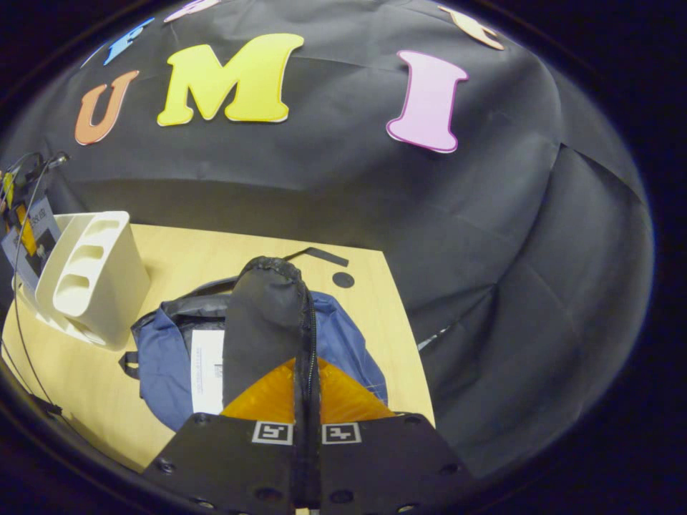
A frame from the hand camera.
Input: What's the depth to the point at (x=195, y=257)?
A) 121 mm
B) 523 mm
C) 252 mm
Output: B)
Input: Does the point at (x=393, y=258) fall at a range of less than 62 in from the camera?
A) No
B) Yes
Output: B)
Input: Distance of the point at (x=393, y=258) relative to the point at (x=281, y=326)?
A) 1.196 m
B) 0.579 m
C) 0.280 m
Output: B)
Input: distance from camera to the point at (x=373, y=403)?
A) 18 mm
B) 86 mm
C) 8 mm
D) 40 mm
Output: B)
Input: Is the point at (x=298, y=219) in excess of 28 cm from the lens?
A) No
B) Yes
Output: B)
